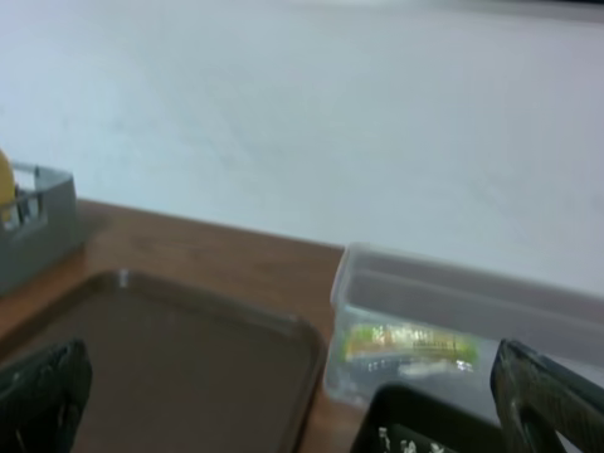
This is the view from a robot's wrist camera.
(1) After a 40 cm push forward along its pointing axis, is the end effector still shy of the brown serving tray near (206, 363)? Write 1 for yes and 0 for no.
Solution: 0
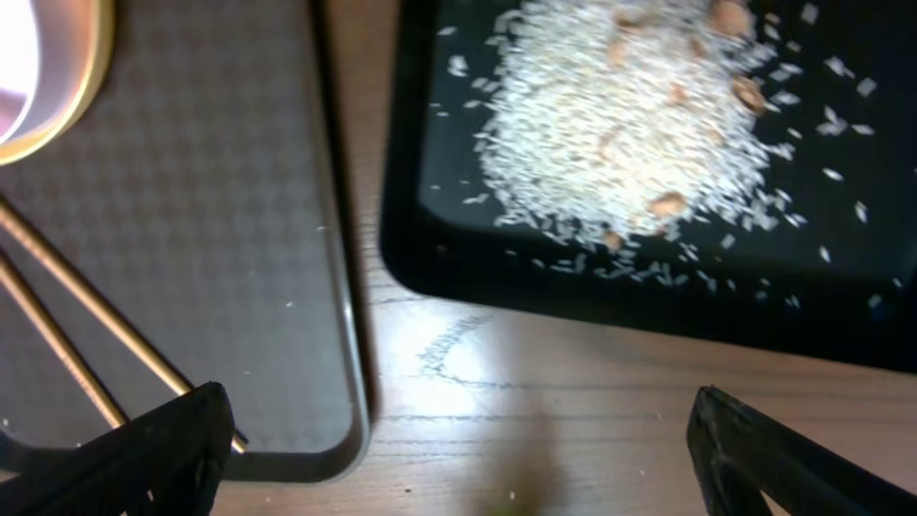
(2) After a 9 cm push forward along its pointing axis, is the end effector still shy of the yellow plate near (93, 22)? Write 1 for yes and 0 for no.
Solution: 1
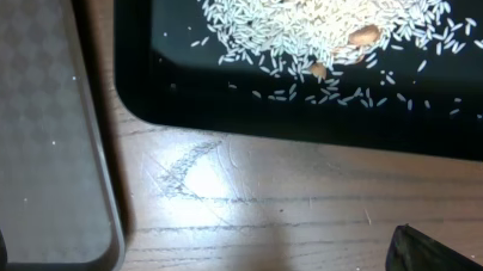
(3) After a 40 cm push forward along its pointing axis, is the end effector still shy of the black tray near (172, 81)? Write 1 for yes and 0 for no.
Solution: 0
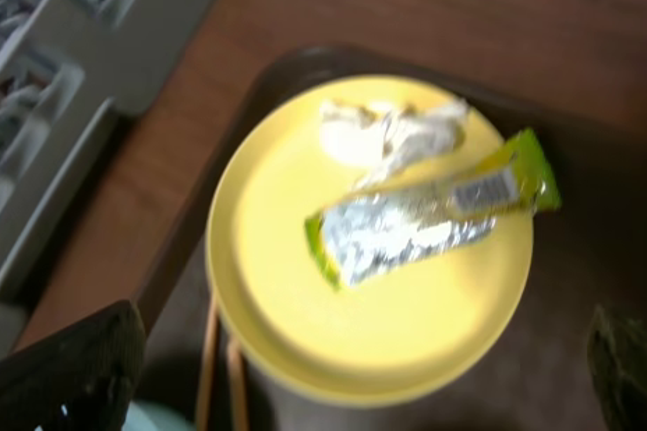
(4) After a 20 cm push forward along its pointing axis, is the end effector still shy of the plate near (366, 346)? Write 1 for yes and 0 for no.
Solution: 0
